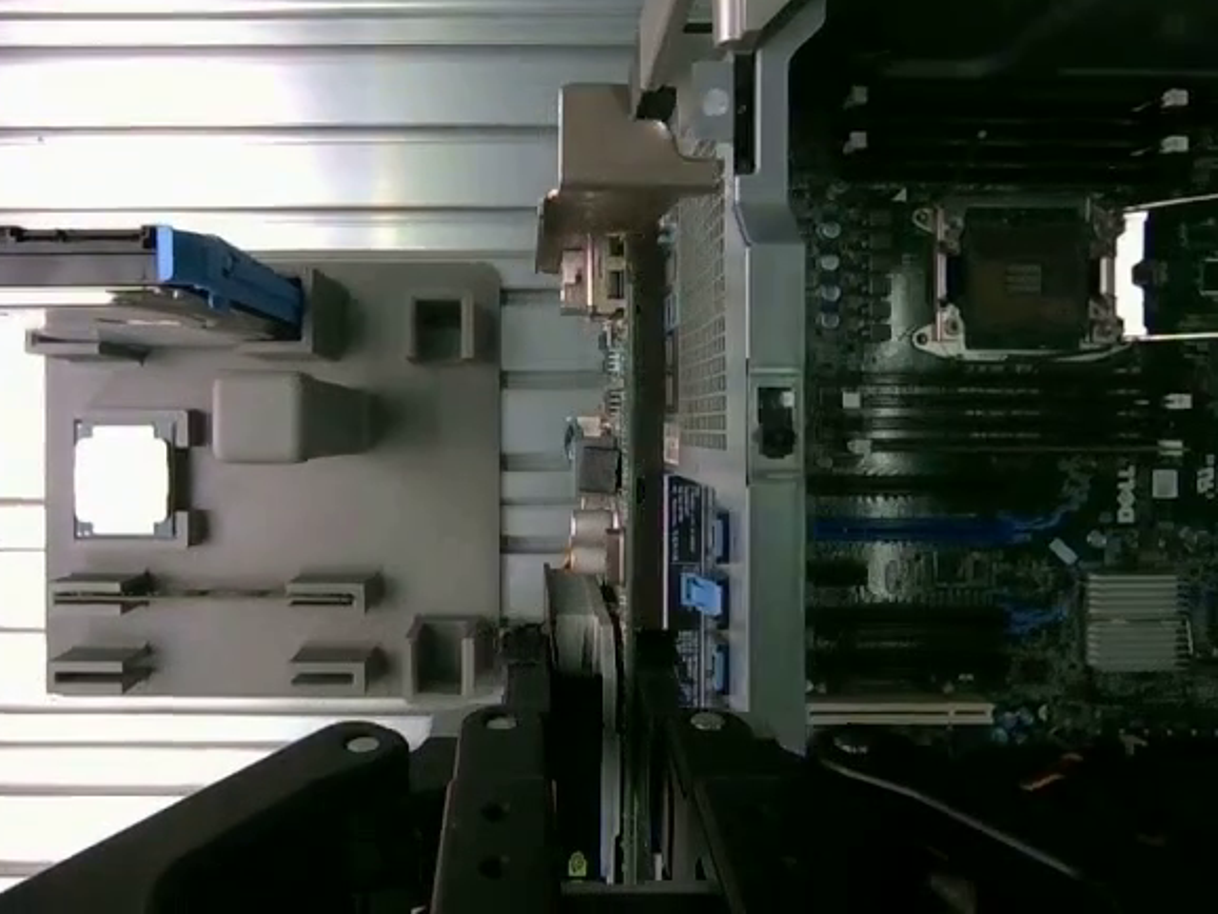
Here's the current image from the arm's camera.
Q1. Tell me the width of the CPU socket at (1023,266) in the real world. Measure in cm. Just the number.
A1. 8.3

